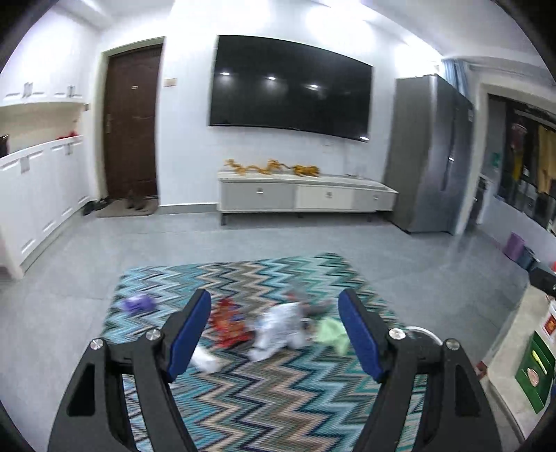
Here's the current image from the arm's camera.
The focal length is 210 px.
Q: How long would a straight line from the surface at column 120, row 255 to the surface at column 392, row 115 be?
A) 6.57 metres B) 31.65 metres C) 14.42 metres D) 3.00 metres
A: D
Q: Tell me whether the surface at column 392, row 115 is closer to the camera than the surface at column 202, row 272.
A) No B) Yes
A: A
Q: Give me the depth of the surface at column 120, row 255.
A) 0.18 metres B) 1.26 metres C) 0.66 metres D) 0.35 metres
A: B
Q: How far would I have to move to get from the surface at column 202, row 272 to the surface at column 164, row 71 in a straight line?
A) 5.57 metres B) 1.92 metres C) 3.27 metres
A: B
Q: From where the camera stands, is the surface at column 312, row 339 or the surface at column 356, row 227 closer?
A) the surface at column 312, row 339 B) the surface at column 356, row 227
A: A
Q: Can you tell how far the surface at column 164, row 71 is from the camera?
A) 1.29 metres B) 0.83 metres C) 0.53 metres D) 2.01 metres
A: A
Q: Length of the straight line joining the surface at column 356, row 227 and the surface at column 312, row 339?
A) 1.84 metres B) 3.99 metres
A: A
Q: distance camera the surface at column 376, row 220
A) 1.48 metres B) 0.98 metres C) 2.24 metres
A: C
